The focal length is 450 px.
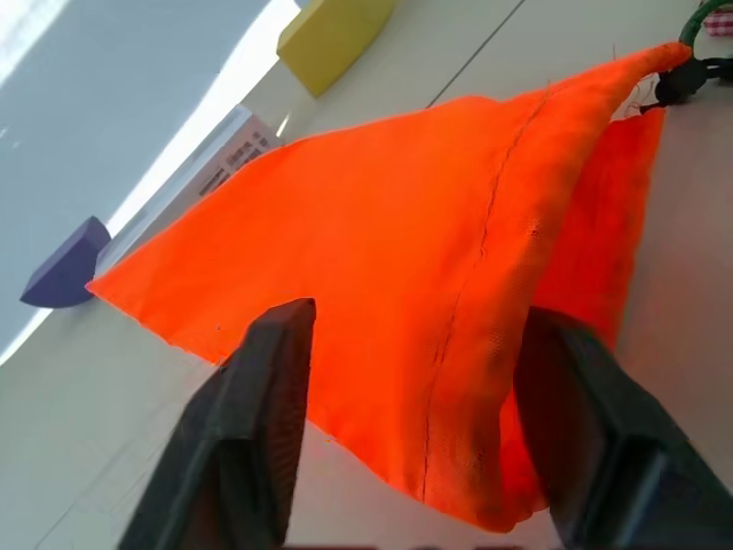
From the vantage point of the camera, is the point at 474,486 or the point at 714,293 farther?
the point at 714,293

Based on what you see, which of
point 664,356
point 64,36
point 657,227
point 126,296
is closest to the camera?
point 664,356

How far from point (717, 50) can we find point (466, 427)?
151 millimetres

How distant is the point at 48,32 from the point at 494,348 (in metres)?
0.774

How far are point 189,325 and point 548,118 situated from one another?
146 millimetres

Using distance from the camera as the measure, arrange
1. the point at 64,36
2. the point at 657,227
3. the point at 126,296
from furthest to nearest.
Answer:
the point at 64,36, the point at 126,296, the point at 657,227

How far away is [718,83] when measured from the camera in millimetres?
137

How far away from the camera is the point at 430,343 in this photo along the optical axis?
88 millimetres

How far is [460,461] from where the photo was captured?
80mm

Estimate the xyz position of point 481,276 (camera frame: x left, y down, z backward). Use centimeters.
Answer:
(-2.3, -0.1, -9.0)

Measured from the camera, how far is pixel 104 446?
0.842 ft

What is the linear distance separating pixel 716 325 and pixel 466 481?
6.9 centimetres

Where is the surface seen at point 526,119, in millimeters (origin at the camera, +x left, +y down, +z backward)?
(-42, -42, -117)

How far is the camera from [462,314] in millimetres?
88

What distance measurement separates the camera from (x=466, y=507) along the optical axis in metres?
0.080

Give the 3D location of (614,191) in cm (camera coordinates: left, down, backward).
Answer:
(-7.1, -2.5, -12.7)

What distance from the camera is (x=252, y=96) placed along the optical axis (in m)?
0.527

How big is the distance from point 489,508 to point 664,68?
12.6cm

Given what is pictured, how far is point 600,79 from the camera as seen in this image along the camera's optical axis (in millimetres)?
113

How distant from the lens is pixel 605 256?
0.391 feet

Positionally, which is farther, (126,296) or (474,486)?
(126,296)

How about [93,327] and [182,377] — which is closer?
[182,377]

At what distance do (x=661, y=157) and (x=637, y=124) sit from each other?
13mm
